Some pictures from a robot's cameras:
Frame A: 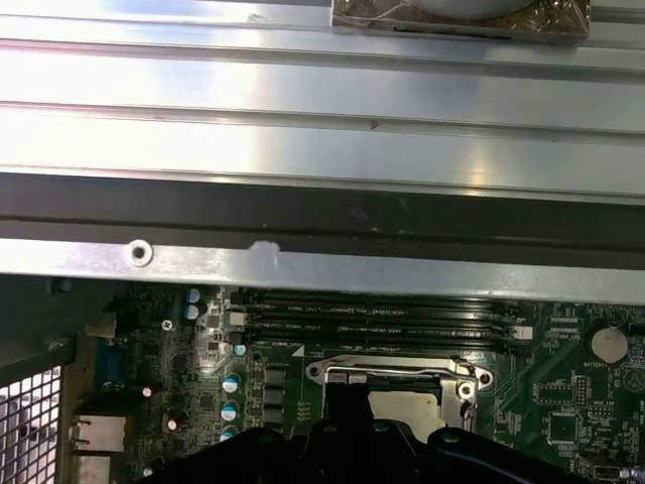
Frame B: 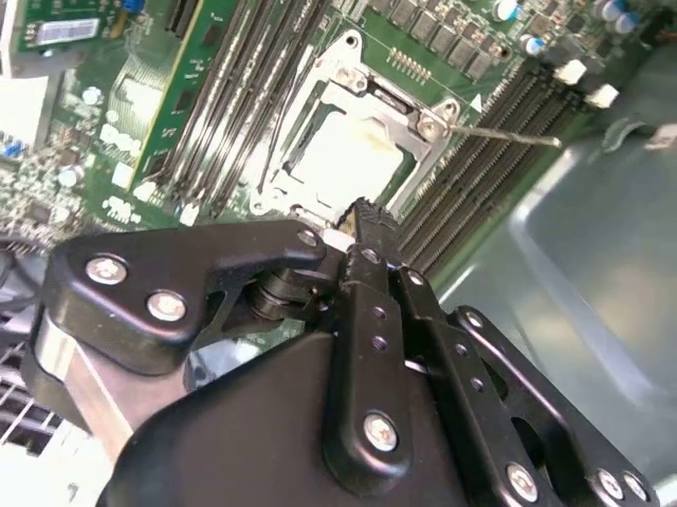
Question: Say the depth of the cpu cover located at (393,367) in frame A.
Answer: The depth is 21.7 centimetres.

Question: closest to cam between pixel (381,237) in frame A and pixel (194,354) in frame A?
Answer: Closer: pixel (381,237) in frame A

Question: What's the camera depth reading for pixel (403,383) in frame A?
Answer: I'd say 21.6 centimetres.

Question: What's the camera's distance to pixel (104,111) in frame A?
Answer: 24.9 centimetres.

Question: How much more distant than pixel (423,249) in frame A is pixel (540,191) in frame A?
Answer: 17.8 centimetres, approximately.

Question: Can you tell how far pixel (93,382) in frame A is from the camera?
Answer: That's 20.4 centimetres.

